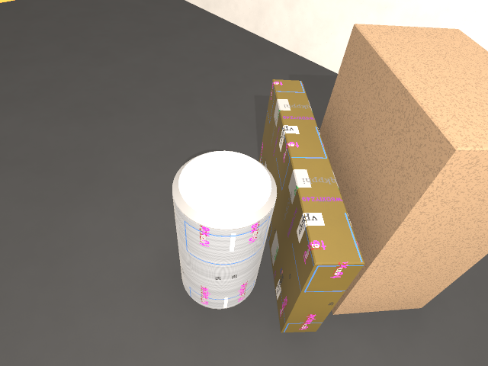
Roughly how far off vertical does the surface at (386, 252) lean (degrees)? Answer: 0 degrees
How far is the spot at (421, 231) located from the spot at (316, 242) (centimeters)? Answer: 6.1 centimetres
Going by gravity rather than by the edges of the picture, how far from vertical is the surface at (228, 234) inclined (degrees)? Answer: 0 degrees
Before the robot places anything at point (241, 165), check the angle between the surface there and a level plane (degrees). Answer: 0 degrees
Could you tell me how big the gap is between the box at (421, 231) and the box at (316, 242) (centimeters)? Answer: 1.2 centimetres
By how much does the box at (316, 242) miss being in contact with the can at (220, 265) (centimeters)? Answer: 1.6 centimetres
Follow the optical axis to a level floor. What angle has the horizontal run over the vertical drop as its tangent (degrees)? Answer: 43 degrees
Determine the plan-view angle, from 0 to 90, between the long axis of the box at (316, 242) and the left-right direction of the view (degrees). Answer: 87 degrees
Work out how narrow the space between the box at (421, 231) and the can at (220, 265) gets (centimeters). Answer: 6.1 centimetres
